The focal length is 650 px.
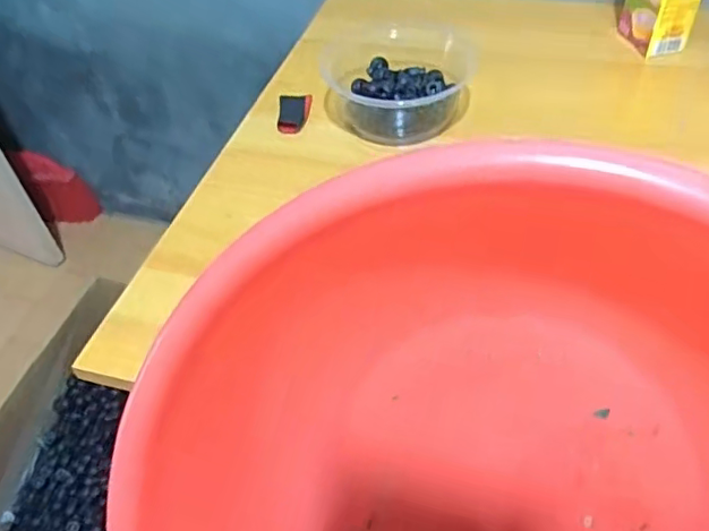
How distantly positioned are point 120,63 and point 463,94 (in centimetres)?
63.3

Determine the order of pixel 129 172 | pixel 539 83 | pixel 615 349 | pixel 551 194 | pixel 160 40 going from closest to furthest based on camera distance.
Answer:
pixel 551 194 → pixel 615 349 → pixel 539 83 → pixel 160 40 → pixel 129 172

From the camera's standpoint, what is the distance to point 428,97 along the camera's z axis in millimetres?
553

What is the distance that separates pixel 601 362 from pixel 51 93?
3.378 feet

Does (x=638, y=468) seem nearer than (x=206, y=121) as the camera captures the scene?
Yes

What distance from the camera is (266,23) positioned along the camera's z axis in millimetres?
894

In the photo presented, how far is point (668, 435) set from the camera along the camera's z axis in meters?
0.34

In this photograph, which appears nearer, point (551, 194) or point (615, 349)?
point (551, 194)

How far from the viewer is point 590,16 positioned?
721 mm

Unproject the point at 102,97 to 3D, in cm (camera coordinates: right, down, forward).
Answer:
(-41.4, -27.5, 105.3)

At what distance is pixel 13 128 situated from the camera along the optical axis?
45.17 inches

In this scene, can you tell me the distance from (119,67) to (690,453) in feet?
3.14

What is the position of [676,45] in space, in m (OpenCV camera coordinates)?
(0.320, -0.219, 0.644)

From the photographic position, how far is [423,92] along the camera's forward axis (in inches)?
22.27

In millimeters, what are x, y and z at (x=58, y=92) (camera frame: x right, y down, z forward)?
(-494, -289, 1070)

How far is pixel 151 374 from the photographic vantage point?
29.7 centimetres

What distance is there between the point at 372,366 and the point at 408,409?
0.03m

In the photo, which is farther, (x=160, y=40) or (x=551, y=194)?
(x=160, y=40)

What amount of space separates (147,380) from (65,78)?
0.91m

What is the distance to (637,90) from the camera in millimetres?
676

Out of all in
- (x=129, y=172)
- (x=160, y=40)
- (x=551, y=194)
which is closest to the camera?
(x=551, y=194)

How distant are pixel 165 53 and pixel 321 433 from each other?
2.564ft

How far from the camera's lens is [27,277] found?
1229mm
